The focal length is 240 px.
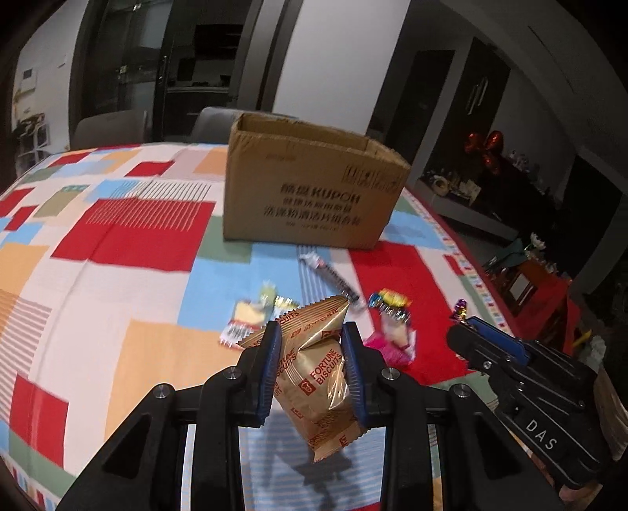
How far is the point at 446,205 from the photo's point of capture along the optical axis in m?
2.196

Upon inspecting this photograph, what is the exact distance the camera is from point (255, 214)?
0.295 m

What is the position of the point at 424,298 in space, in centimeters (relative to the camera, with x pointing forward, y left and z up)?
(33.3, -17.0, -4.7)

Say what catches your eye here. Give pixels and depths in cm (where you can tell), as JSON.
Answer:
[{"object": "long dark stick packet", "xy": [332, 275], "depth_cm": 29.9}, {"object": "pink packet", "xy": [383, 346]}, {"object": "open cardboard box", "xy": [310, 204], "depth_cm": 30.0}, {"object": "patchwork tablecloth", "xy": [118, 243], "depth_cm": 25.8}]

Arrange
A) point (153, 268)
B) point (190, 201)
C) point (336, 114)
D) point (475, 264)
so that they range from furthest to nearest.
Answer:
point (336, 114)
point (475, 264)
point (190, 201)
point (153, 268)

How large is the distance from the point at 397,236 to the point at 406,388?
41.9 centimetres

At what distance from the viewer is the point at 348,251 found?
37.0 cm

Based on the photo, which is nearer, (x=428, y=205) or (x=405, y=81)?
(x=428, y=205)

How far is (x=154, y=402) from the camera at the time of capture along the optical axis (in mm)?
58

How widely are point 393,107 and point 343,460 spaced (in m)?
3.926

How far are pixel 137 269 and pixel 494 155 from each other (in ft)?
10.576

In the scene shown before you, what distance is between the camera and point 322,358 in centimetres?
10.8

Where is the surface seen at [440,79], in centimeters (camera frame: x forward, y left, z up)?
(187.0, -152.3, 219.7)

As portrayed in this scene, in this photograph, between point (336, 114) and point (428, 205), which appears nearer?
point (428, 205)

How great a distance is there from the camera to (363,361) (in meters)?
0.086

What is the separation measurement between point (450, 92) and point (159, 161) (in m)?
2.799

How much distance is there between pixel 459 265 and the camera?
1.447 ft

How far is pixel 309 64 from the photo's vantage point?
1003 mm
